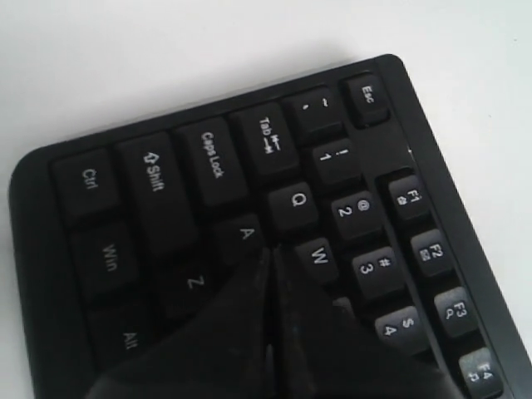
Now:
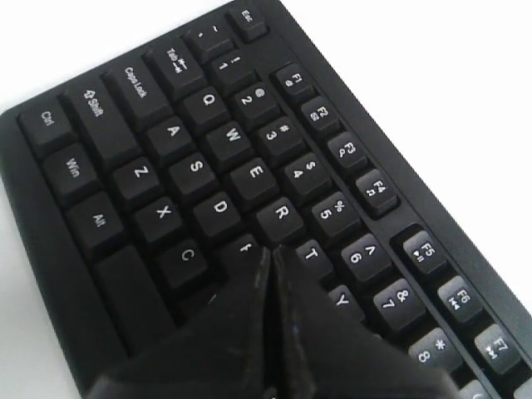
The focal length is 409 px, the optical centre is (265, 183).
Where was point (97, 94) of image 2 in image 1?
[161, 160]
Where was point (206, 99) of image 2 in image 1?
[297, 199]
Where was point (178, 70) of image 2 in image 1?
[268, 149]
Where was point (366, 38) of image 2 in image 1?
[489, 139]
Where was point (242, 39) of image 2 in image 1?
[354, 122]
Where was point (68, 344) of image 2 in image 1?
out of view
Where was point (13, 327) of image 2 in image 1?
out of view
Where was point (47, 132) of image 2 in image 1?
[86, 200]
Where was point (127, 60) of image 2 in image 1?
[206, 119]
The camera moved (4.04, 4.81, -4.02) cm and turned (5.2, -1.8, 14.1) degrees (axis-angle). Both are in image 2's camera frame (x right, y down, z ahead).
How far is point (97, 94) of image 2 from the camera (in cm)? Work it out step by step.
Same point in image 1: (161, 160)
Lens distortion: small
Corrected for the turn = (161, 160) rotated by (-5.2, 1.8, -14.1) degrees = (176, 221)
Shift in y = 221 − 94 = 127 px
Pixels from centre = 221 − 183 = 38 px
Depth = (focal length × move down − pixels from centre × move ahead) ÷ shift = (409 × 4.81 − 38 × (-4.02)) ÷ 127 = (1967.29 − (-152.76)) ÷ 127 = 2120.05 ÷ 127 = 16.7 cm
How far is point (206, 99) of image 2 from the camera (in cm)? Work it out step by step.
Same point in image 1: (297, 199)
Lens distortion: small
Corrected for the turn = (297, 199) rotated by (-5.2, 1.8, -14.1) degrees = (318, 226)
Shift in y = 226 − 99 = 127 px
Pixels from centre = 226 − 183 = 43 px
Depth = (focal length × move down − pixels from centre × move ahead) ÷ shift = (409 × 4.81 − 43 × (-4.02)) ÷ 127 = (1967.29 − (-172.86)) ÷ 127 = 2140.15 ÷ 127 = 16.9 cm
